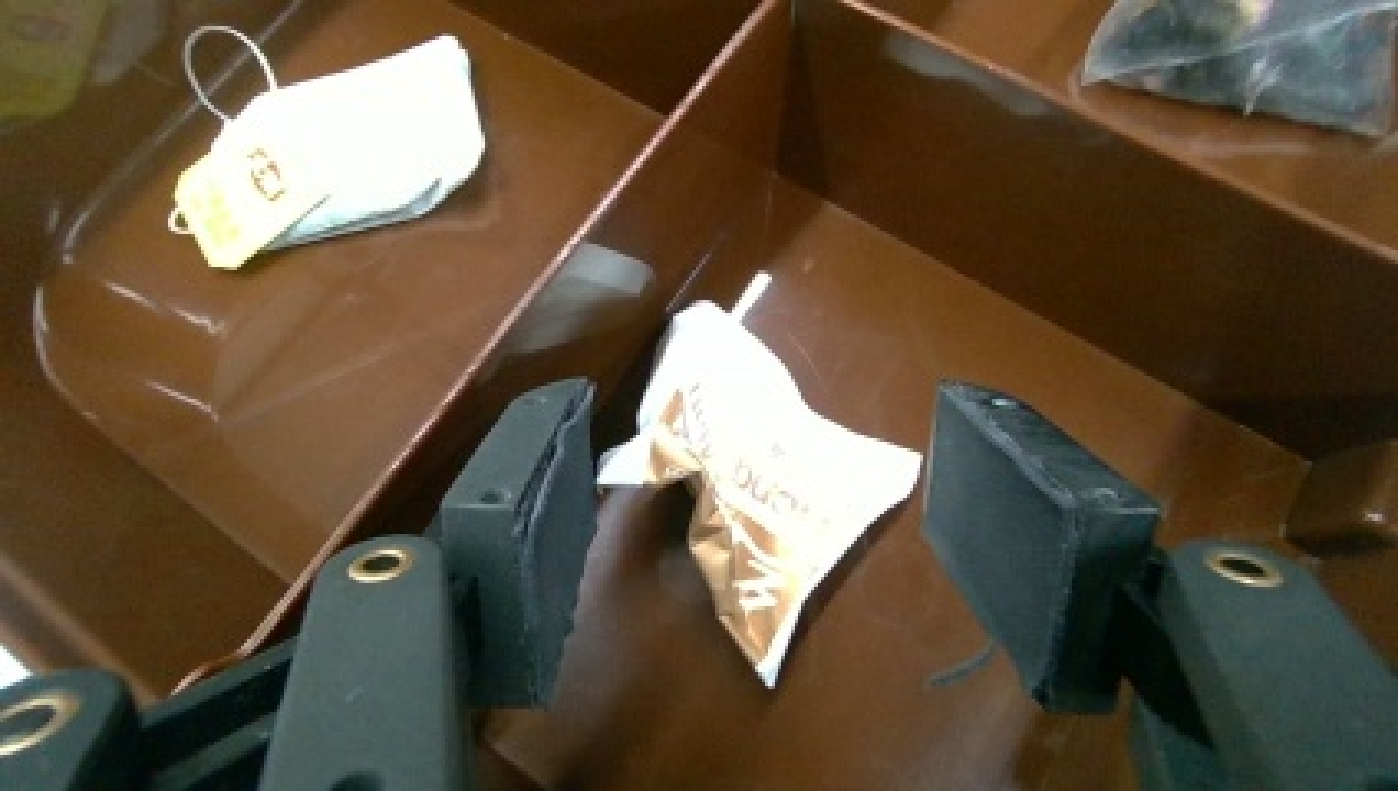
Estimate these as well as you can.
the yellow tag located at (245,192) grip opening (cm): 2.4
